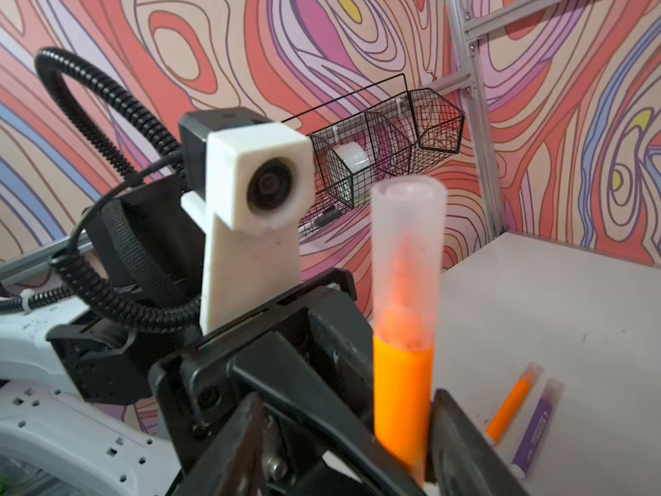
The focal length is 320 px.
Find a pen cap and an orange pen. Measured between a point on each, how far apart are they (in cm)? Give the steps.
Pen cap: at (412, 281), depth ≈ 6.9 cm
Orange pen: at (399, 237), depth ≈ 6.6 cm
Difference in the image plane ≈ 1.0 cm
Depth difference = 6.9 - 6.6 = 0.3 cm
Total distance = sqrt(difference in the image plane^2 + depth difference^2) = sqrt(1.0^2 + 0.3^2) = 1.0 cm
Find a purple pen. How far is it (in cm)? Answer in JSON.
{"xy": [539, 421], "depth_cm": 39.1}
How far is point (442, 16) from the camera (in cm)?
71.6
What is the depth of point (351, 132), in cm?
64.0
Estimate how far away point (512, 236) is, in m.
0.79
